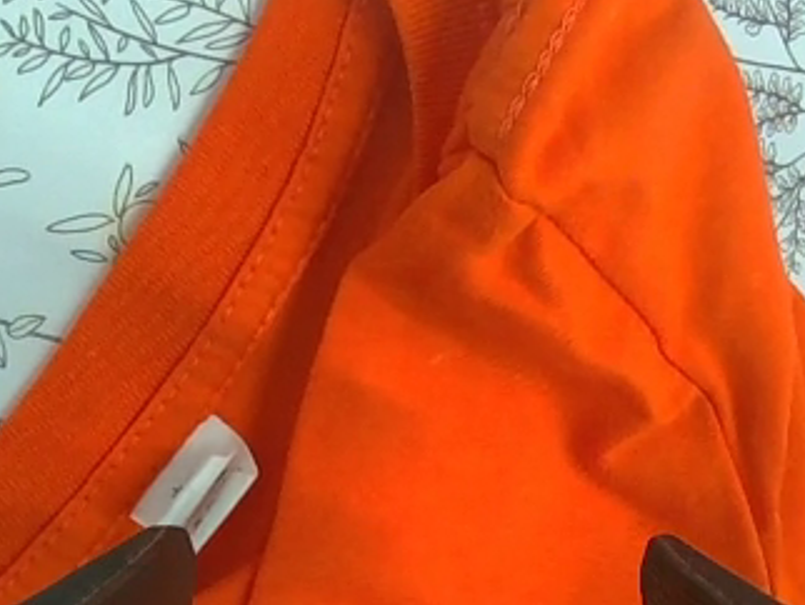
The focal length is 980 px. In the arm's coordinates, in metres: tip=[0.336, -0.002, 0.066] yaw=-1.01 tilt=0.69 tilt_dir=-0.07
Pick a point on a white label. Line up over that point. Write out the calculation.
White label: pixel (193, 486)
Spot straight below the gripper: (323, 471)
Error right in the image ≈ -0.024 m
Error up in the image ≈ 0.000 m
Image right, in the arm's axes = (cos(yaw), sin(yaw)) = (cos(-1.01), sin(-1.01)) = (0.532, -0.847)
Image up, in the arm's axes = (-sin(yaw), cos(yaw)) = (0.847, 0.532)
Move = error right × image right + error up × image up = -0.024 × (0.532, -0.847) + 0.000 × (0.847, 0.532) = (-0.013, 0.020) m
New position = tip + move = (0.336, -0.002) + (-0.013, 0.020) = (0.323, 0.018) m
Length of the move = √((-0.013)² + 0.020²) = 0.024 m
Already lined up (within 0.02 m)? 0.024 ≥ 0.02, so no
